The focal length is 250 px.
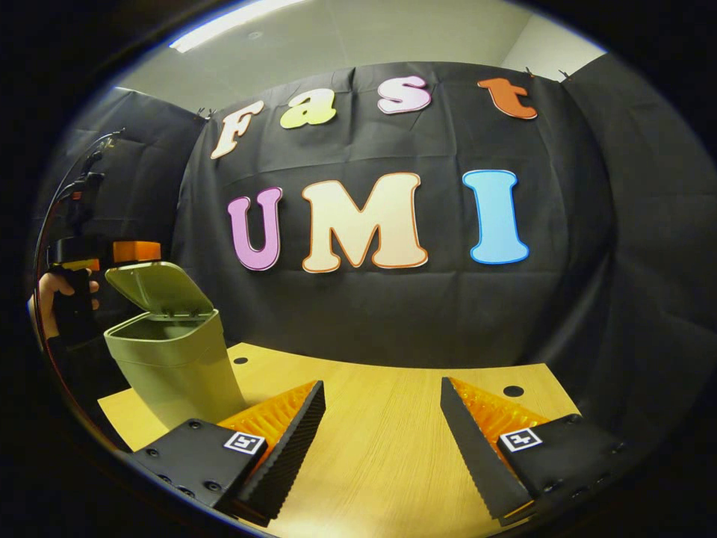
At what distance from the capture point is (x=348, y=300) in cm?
72.9

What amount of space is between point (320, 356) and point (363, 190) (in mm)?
642

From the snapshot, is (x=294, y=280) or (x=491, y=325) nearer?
(x=491, y=325)

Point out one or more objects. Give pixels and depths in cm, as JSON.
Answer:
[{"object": "bare wooden table", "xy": [385, 448], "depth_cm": 32.4}]

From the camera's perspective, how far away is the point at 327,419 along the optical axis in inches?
16.85

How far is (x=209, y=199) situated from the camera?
86.6cm

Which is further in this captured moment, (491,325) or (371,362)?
(371,362)

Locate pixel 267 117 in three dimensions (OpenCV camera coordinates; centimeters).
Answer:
(-41.2, -72.5, 77.0)

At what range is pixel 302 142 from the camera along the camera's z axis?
72.9cm

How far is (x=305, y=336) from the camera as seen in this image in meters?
0.796

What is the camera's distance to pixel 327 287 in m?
0.745

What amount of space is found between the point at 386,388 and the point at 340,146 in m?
0.850

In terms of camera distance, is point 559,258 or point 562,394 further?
point 559,258

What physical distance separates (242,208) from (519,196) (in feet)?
3.024

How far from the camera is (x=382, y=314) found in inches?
27.56

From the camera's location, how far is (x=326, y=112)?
712 mm

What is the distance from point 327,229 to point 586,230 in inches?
32.69

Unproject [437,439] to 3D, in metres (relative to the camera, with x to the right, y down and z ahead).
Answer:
(0.141, 0.377, 0.333)
